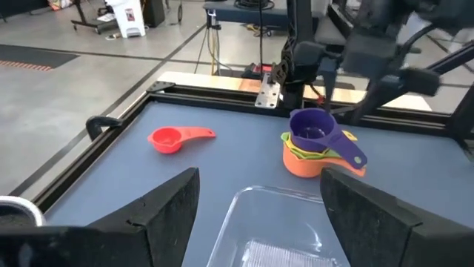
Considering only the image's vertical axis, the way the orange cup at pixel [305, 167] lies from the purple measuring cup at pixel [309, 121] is down.
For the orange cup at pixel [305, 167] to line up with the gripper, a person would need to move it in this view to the left.
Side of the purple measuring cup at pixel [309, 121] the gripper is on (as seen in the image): left
